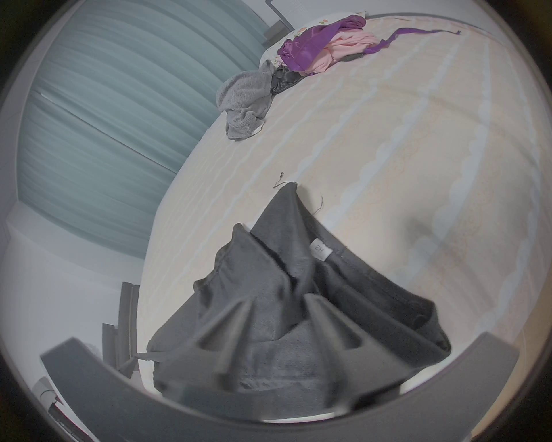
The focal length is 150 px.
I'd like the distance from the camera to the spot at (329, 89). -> 0.208 meters
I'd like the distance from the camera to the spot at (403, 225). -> 0.091 meters
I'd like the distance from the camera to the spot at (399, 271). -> 0.084 meters
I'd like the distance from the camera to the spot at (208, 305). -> 0.189 meters
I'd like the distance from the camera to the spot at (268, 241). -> 0.162 meters
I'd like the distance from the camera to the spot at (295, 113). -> 0.244 meters
